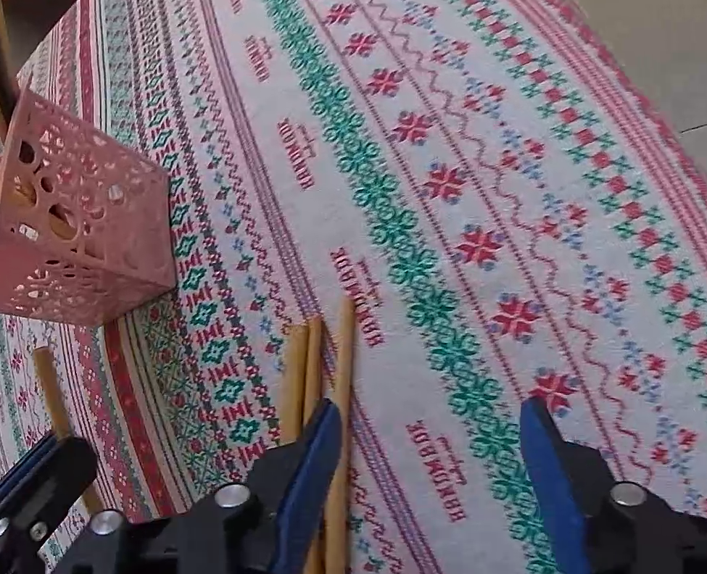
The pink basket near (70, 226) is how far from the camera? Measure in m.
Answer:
About 0.145 metres
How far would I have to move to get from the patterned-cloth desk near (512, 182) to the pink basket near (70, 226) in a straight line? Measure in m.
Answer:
About 0.168 metres
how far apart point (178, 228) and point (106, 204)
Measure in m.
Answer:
About 0.045 metres
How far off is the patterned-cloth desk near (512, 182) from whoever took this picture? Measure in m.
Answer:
About 0.153 metres
